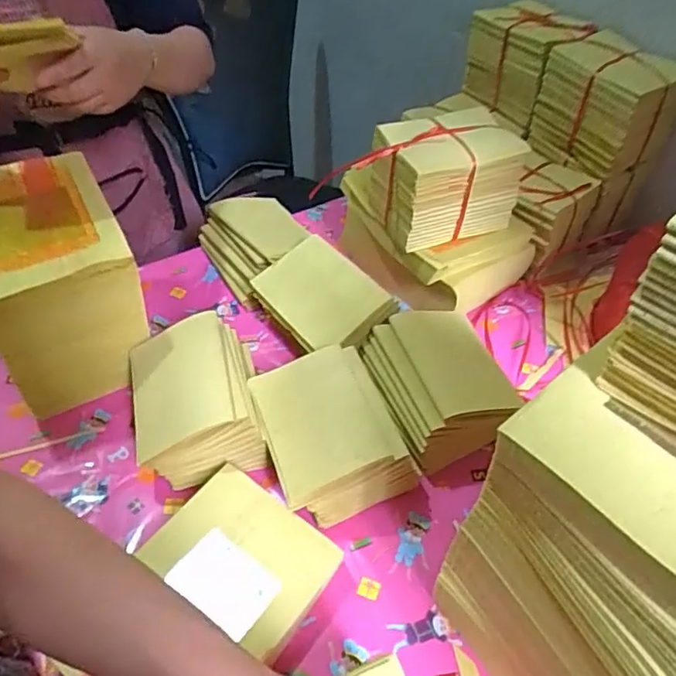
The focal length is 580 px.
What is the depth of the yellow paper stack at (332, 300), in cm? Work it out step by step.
Edges: (281, 257), (363, 339)
Real size ≈ 15.2 cm
Apparent size = √((363 - 281)² + (339 - 257)²) = 116 px
Distance from the camera = focal length × real size / apparent size = 580 × 15.2 / 116 = 76.0 cm
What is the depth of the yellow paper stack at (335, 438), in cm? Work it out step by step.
Edges: (294, 360), (364, 510)
Real size ≈ 18.7 cm
Apparent size = √((364 - 294)² + (510 - 360)²) = 166 px
Distance from the camera = focal length × real size / apparent size = 580 × 18.7 / 166 = 65.3 cm
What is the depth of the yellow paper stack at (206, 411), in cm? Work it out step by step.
Edges: (199, 312), (199, 484)
Real size ≈ 19.6 cm
Apparent size = 484 - 312 = 172 px
Distance from the camera = focal length × real size / apparent size = 580 × 19.6 / 172 = 66.1 cm
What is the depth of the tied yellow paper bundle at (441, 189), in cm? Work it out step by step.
Edges: (370, 168), (524, 168)
Real size ≈ 20.5 cm
Apparent size = 524 - 370 = 154 px
Distance from the camera = focal length × real size / apparent size = 580 × 20.5 / 154 = 77.2 cm
